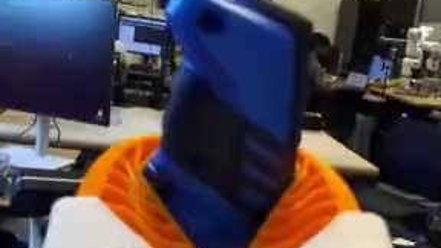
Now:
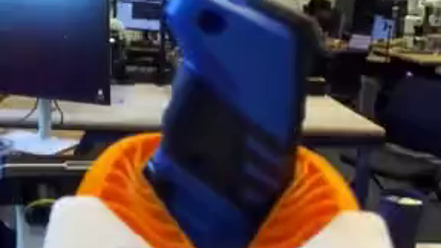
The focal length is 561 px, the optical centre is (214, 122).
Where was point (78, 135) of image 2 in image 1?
[74, 154]
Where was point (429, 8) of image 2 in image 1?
[427, 52]
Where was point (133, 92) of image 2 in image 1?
[131, 115]
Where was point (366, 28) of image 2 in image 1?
[364, 67]
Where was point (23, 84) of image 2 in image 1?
[23, 99]
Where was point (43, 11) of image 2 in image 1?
[49, 29]
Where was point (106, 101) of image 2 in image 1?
[104, 122]
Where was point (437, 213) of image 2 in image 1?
out of view
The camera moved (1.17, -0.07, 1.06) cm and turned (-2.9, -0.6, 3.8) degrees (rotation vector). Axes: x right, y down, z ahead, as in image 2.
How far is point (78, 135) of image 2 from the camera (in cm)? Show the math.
Match in image 1: (74, 154)
Lens distortion: small
Without the rotation = (74, 154) rotated by (2.9, 0.6, -3.8) degrees = (82, 135)
Disparity in x = 82 - 78 = 4 px, too small to triangulate
Estimated depth ≈ 199.1 cm
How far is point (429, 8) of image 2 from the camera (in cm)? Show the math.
Match in image 1: (427, 52)
Lens distortion: small
Without the rotation = (427, 52) rotated by (2.9, 0.6, -3.8) degrees = (429, 8)
Disparity in x = 429 - 429 = 0 px, too small to triangulate
Estimated depth ≈ 435.1 cm
